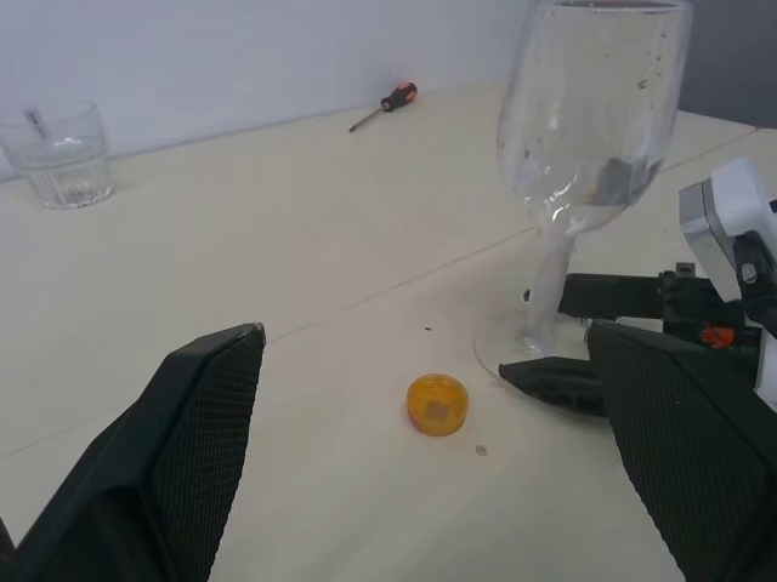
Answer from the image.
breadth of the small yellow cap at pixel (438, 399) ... 2.8 cm
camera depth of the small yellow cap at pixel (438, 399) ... 22.8 cm
